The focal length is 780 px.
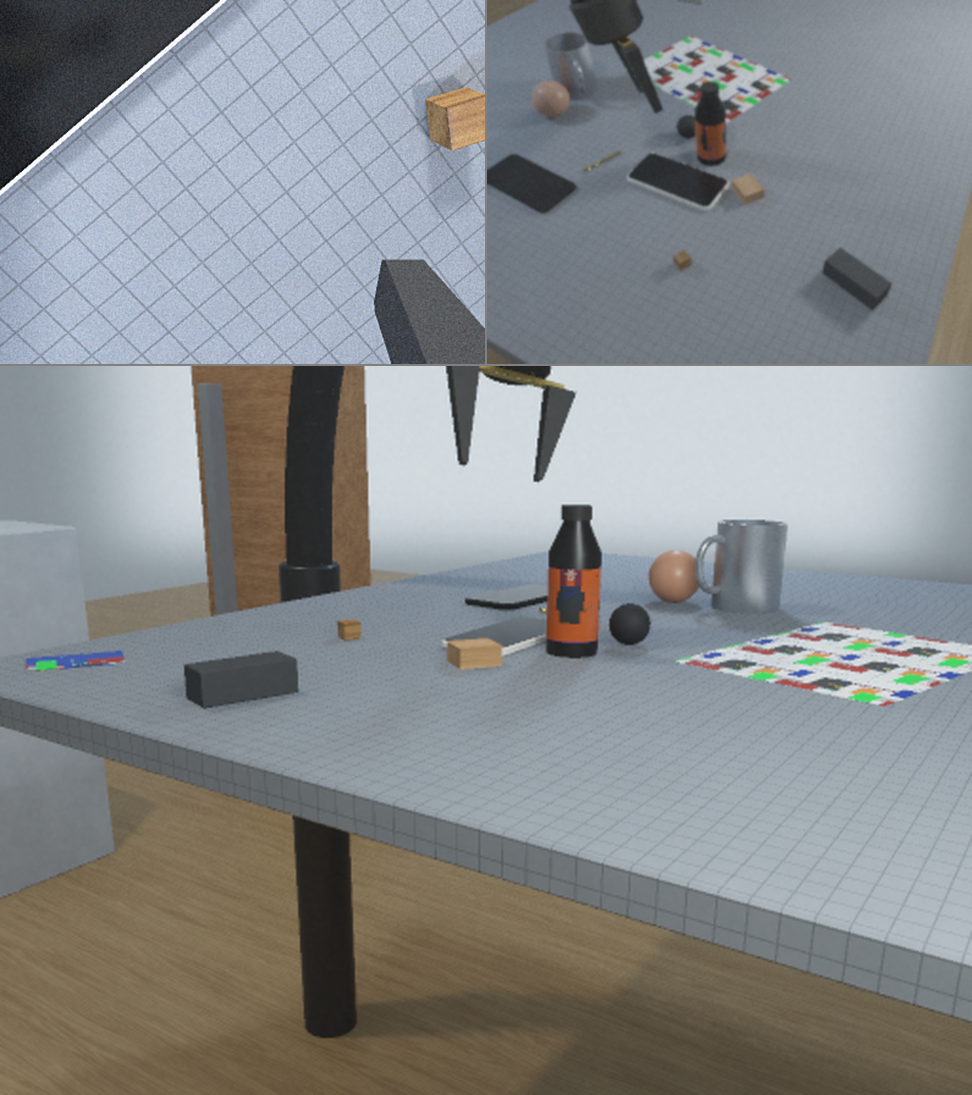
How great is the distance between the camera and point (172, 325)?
34.0 centimetres

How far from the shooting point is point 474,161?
35.9 centimetres

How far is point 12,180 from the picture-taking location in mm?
289

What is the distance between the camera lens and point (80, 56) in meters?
0.282

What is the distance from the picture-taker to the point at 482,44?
0.341 meters

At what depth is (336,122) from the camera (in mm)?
332

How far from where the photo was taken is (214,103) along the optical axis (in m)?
0.313

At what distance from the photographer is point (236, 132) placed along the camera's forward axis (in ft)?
1.049
